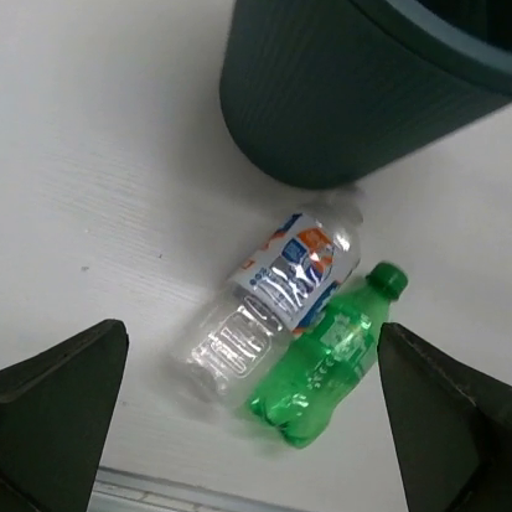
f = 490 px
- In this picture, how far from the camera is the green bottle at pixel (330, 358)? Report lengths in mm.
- ~346mm
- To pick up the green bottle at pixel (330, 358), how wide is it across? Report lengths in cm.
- ~5.1cm
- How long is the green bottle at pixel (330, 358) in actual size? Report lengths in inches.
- ~6.2in
